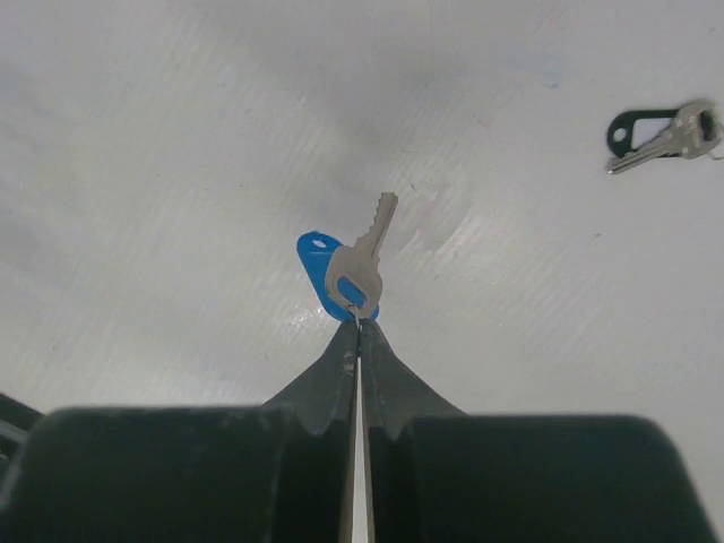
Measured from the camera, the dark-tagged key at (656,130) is 21 cm away.
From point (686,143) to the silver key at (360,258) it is 17 cm.
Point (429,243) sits 22 cm from the camera.
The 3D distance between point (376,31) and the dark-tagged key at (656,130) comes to 14 cm.
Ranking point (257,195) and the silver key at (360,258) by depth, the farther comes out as point (257,195).
